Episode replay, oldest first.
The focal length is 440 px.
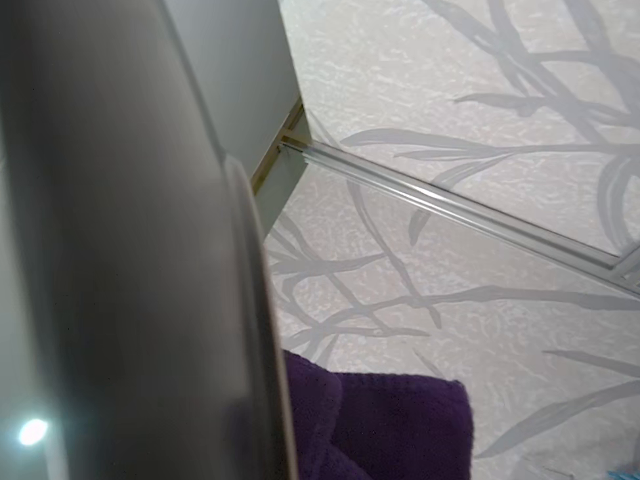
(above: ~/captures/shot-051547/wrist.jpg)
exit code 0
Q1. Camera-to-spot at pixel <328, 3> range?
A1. 60.9 centimeters.

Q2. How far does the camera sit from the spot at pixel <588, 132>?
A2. 58.8 centimeters.

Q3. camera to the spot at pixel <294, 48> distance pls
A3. 71.4 centimeters.

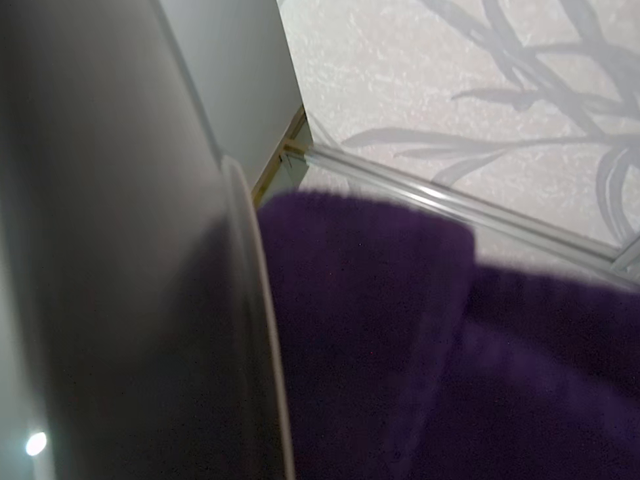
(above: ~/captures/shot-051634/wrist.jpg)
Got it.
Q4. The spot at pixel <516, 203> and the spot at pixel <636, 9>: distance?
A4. 33.8 centimeters.

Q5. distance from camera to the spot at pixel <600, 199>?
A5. 68.2 centimeters.

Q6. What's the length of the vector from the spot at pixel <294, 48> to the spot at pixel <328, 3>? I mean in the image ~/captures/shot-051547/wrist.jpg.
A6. 11.7 centimeters.

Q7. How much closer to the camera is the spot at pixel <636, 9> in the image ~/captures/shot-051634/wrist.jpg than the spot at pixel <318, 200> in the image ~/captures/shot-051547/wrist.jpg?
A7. 43.7 centimeters.

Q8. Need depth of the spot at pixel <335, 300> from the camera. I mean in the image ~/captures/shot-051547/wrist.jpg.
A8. 83.0 centimeters.

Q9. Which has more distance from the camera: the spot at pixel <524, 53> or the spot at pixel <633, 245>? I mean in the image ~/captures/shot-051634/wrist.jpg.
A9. The spot at pixel <633, 245>.

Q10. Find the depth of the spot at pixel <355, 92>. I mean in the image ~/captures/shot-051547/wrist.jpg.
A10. 73.1 centimeters.

